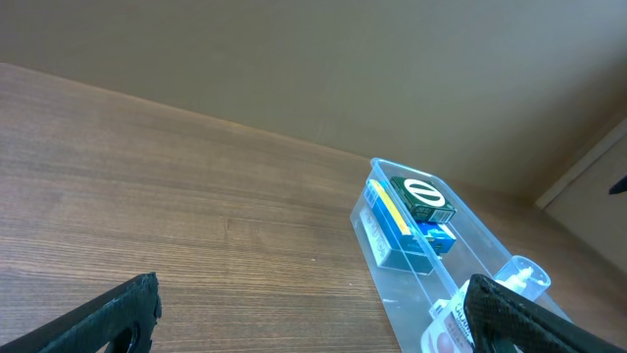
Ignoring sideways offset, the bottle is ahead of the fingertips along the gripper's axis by 10.7 centimeters.
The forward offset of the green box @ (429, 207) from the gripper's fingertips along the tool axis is 25.6 centimeters.
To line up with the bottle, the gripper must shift right.
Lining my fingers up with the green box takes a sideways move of 13.8 centimeters right.
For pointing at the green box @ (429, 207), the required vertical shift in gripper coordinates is down.
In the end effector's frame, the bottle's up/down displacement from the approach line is 16.3 centimeters down.
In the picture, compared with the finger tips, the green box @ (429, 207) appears higher.
